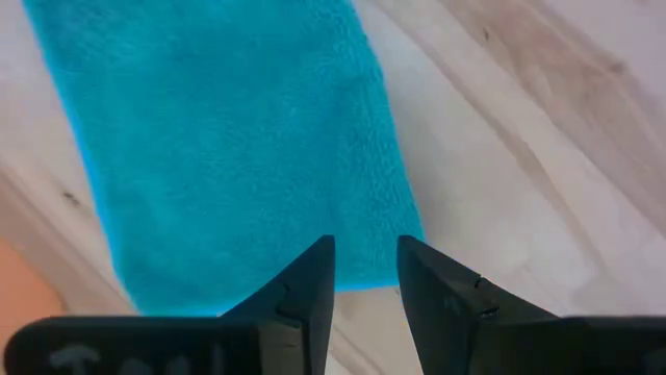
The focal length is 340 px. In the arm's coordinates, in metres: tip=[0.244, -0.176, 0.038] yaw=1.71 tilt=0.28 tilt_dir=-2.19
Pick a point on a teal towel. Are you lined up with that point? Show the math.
Teal towel: pixel (223, 94)
Going straight down, the gripper lands at: (378, 214)
Offset right in the image ≈ -0.074 m
Offset up in the image ≈ 0.054 m
Image right, in the arm's axes = (cos(yaw), sin(yaw)) = (cos(1.71), sin(1.71)) = (-0.139, 0.990)
Image up, in the arm's axes = (-sin(yaw), cos(yaw)) = (-0.990, -0.139)
Move = offset right × image right + offset up × image up = -0.074 × (-0.139, 0.990) + 0.054 × (-0.990, -0.139) = (-0.043, -0.081) m
New position = tip + move = (0.244, -0.176) + (-0.043, -0.081) = (0.201, -0.257) m
Length of the move = √((-0.043)² + (-0.081)²) = 0.092 m
Lined up (within 0.02 m)? 0.092 ≥ 0.02, so no
